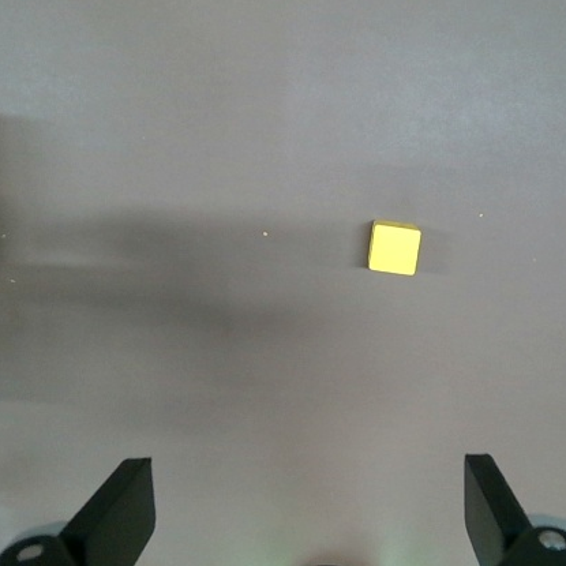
Q: Could you tell me the side and height adjustment to line the gripper up with the yellow block? Measure in cm.
A: Right 6.7 centimeters, then up 3.6 centimeters
Q: Tell me the distance from the camera to the yellow block. Measure in cm.
A: 56.8 centimeters
